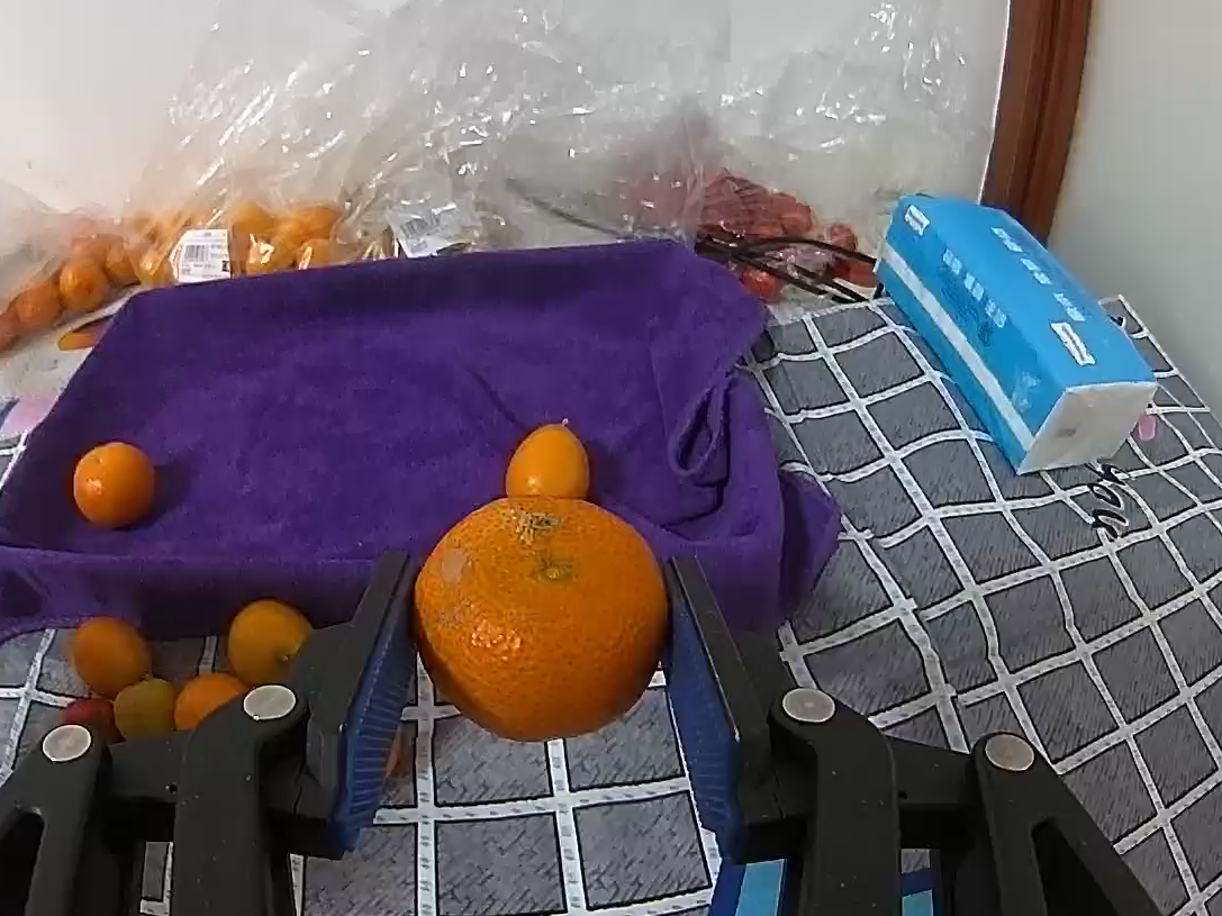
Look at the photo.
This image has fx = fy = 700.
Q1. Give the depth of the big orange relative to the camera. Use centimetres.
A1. 9.4cm

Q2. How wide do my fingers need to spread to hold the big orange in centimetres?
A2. 3.8cm

